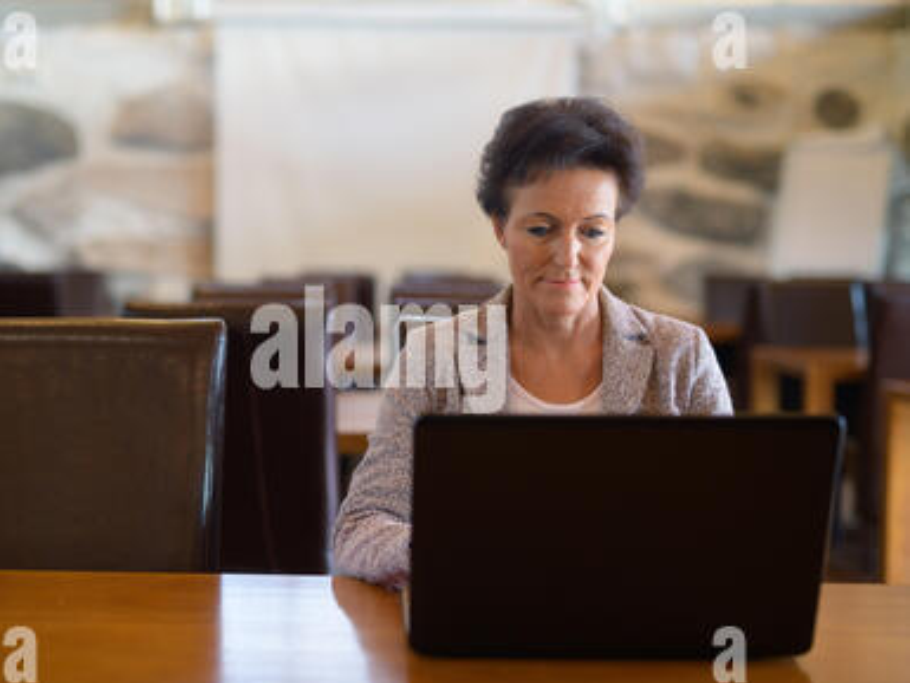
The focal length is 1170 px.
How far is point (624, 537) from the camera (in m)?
0.873
